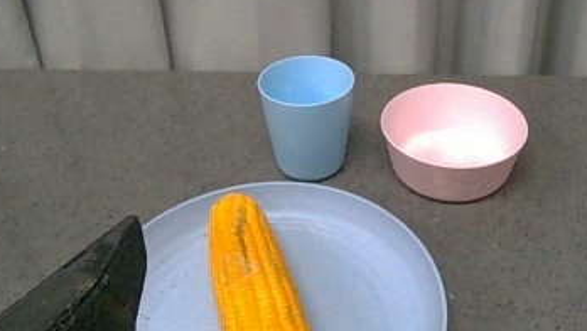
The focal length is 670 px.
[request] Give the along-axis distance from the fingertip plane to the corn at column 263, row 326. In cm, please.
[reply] roughly 17.6 centimeters
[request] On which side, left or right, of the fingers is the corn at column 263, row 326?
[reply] left
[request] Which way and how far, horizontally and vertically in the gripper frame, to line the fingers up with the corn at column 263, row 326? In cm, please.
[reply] left by 5.8 centimeters, down by 23.1 centimeters
